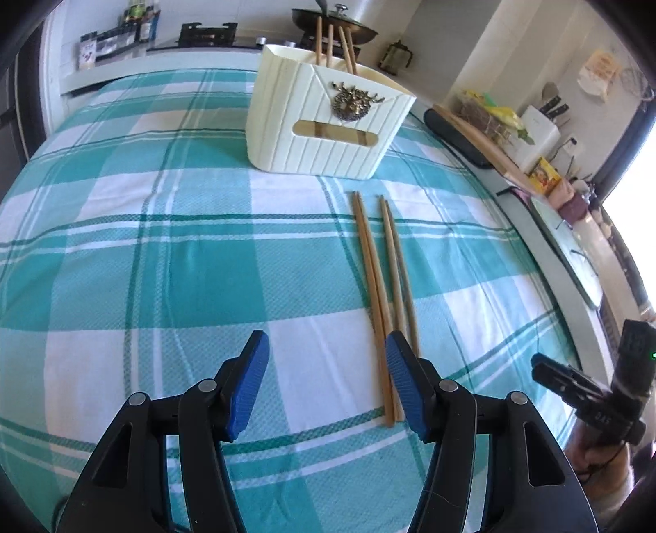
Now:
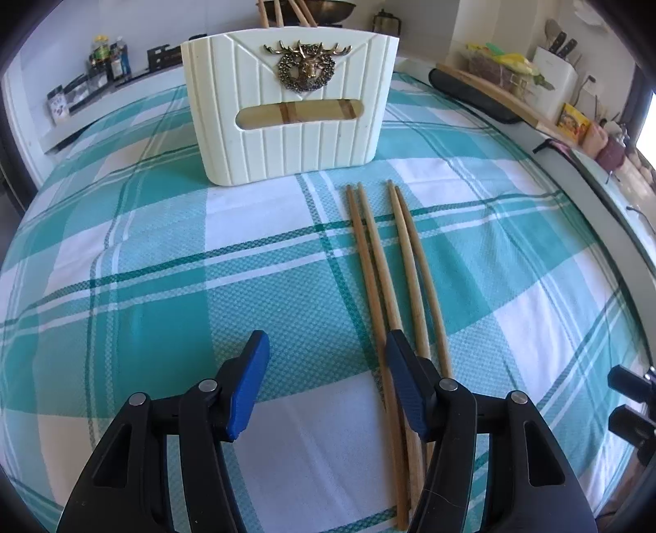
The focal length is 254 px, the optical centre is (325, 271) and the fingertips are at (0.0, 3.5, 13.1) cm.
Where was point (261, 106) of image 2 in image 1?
[312, 122]
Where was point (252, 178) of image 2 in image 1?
[286, 170]
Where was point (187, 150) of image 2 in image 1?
[227, 132]
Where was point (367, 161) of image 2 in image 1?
[367, 178]
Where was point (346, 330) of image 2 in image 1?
[350, 281]
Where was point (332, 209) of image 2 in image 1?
[342, 206]
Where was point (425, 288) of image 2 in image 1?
[400, 268]
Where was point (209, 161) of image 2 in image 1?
[258, 150]
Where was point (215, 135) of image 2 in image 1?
[273, 132]
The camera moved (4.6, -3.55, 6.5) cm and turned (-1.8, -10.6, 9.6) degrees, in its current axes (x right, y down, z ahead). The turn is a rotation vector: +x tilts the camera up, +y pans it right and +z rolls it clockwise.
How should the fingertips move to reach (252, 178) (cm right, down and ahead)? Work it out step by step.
In image 1: (286, 170)
Lens distortion: small
Without the rotation = (286, 170) rotated by (1.8, 10.6, -9.6) degrees = (316, 166)
Disparity in x = 316 - 252 = 64 px
Pixels from centre = 316 - 325 = -9 px
Depth = (focal length · move right - pixels from centre · move ahead) / disparity = (254 · 4.6 - (-9) · 6.5) / 64 = (1168.4 - (-58.5)) / 64 = 1226.9 / 64 = 19.2 cm
Right of the camera ≈ -6.0 cm
Down from the camera ≈ -7.6 cm
From the fingertips = (right, down, depth) - fingertips = (-6.0, -7.6, 19.2) - (0.0, 3.5, 13.1) = (-6.0, -11.1, 6.1) cm
If I closed now, would that point be between the fingertips? no
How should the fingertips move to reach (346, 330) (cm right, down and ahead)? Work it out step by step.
In image 1: (350, 281)
Lens distortion: small
Without the rotation = (350, 281) rotated by (1.8, 10.6, -9.6) degrees = (399, 265)
Disparity in y = 265 - 330 = -65 px
Pixels from centre = 265 - 271 = -6 px
Depth = (focal length · move down - pixels from centre · move ahead) / disparity = (254 · (-3.55) - (-6) · 6.5) / (-65) = (-901.7 - (-39)) / (-65) = -862.7 / (-65) = 13.3 cm
Right of the camera = (x - centre x) · depth / focal length = (346 - 325) · 13.3 / 254 = 1.1 cm
Down from the camera = (y - centre y) · depth / focal length = (330 - 271) · 13.3 / 254 = 3.1 cm
From the fingertips = (right, down, depth) - fingertips = (1.1, 3.1, 13.3) - (0.0, 3.5, 13.1) = (1.1, -0.4, 0.2) cm
If I closed now, would that point be between the fingertips? yes
